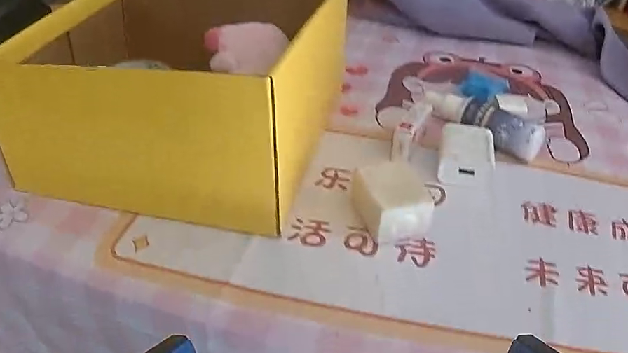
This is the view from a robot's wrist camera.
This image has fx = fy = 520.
Q: Hauling the white charger over to the pink plush toy, which side of the white charger is the leading side, left or right? Format: JSON
A: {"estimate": "left"}
Q: To slide the yellow cardboard box at column 143, row 143 to the nearest side edge of the photo, which way should it move, left or right? Format: JSON
A: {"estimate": "left"}
Q: Swinging the camera left or right: which one points it more away from the white charger? Format: JSON
A: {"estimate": "left"}
Q: Is this statement false or true: the pink plush toy is not to the right of the cream block at column 391, row 199? Format: JSON
A: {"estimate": "true"}
Q: Suppose the yellow cardboard box at column 143, row 143 gets bumped rightward in the photo. Does that move it toward the centre? Format: JSON
A: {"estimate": "yes"}
